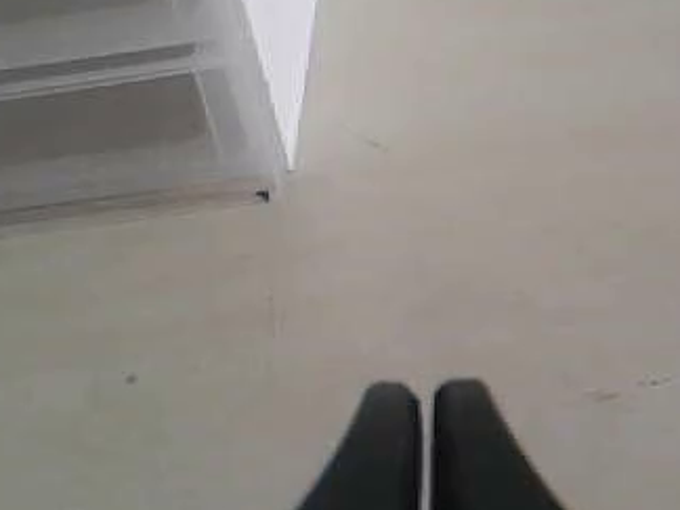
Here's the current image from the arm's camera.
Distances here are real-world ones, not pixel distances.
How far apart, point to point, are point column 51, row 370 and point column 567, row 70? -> ~27.7 cm
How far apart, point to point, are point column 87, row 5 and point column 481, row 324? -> ~20.7 cm
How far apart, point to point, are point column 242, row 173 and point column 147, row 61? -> ~6.6 cm
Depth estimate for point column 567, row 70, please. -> I'd say 50.7 cm.
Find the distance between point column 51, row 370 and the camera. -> The camera is 41.5 cm from point column 51, row 370.
